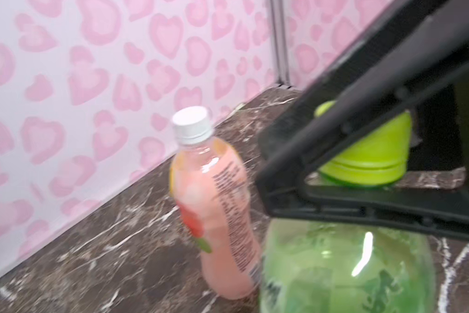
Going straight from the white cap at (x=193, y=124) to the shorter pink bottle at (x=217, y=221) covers eighty-four millimetres.
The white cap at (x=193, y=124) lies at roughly two hundred forty-three millimetres from the camera.
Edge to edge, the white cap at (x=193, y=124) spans thirty millimetres.
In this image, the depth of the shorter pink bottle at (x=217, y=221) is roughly two hundred seventy-five millimetres.
